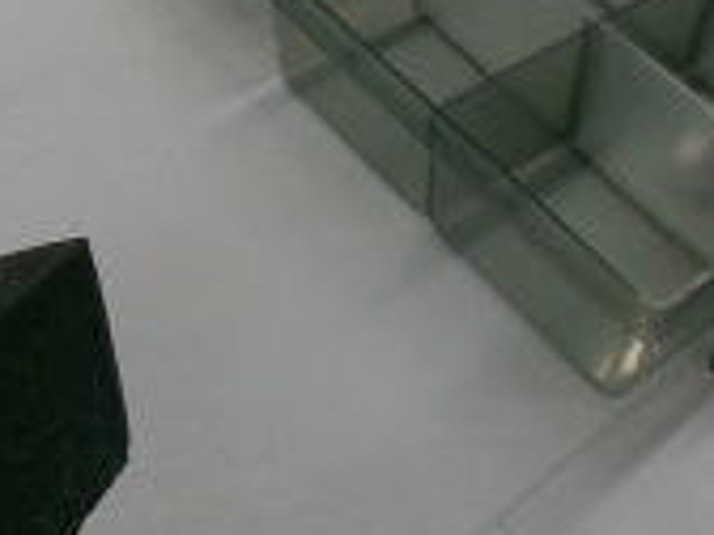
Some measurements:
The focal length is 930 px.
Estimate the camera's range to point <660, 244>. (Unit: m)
Somewhere near 0.222 metres.
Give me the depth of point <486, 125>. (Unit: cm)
The depth is 21.0 centimetres.
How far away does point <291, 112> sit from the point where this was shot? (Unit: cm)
About 25.1 centimetres.
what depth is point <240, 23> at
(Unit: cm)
The camera is 27.0 centimetres from point <240, 23>.
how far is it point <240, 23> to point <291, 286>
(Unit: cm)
About 9.0 centimetres, straight-line.
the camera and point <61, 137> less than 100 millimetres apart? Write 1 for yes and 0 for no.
0
